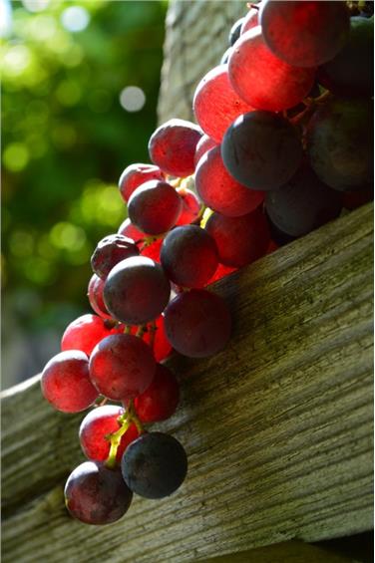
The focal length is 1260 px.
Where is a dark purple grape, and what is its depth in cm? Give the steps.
Position in the image: (261, 150)
Edge pixels: (227, 130), (295, 170)
Size in the image = √((295 − 227)² + (170 − 130)²) = 79 px
Physical size ≈ 1.7 cm
Distance = focal length × physical size / size in the image = 1260 × 1.7 / 79 = 27.1 cm
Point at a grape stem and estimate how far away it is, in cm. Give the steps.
Position in the image: (121, 432)
Edge pixels: (106, 466), (132, 400)
Size in the image = √((132 − 106)² + (466 − 400)²) = 71 px
Physical size ≈ 1.8 cm
Distance = focal length × physical size / size in the image = 1260 × 1.8 / 71 = 31.9 cm
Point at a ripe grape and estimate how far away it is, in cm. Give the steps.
Position in the image: (266, 75)
Edge pixels: (232, 49), (300, 101)
Size in the image = √((300 − 232)² + (101 − 49)²) = 86 px
Physical size ≈ 1.9 cm
Distance = focal length × physical size / size in the image = 1260 × 1.9 / 86 = 27.8 cm
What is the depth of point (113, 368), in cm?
29.9
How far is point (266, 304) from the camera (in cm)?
29.8
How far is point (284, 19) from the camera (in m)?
0.264
